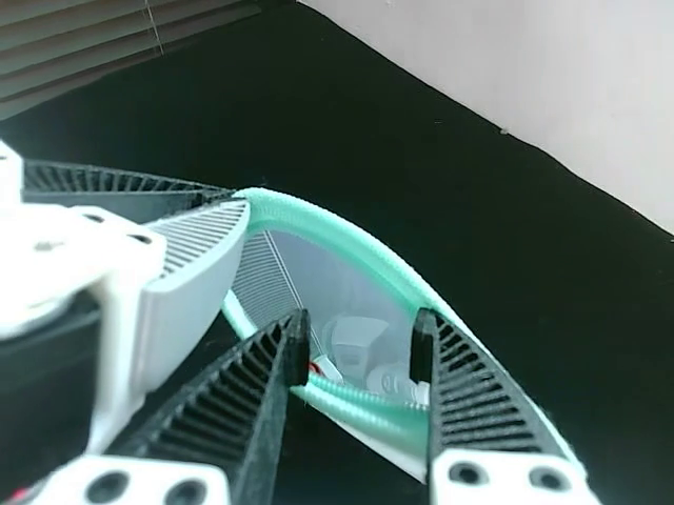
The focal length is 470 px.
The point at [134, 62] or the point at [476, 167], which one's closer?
That's the point at [476, 167].
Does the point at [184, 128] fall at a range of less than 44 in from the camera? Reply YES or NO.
YES.
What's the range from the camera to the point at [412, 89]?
Roughly 20.9 in from the viewpoint.
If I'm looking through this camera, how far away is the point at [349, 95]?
It's about 20.6 in away.
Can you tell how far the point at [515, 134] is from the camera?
I'd estimate 19.6 in.
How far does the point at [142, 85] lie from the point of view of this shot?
The camera is 20.6 in from the point at [142, 85].
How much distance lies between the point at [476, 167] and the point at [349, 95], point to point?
Approximately 6.5 in.
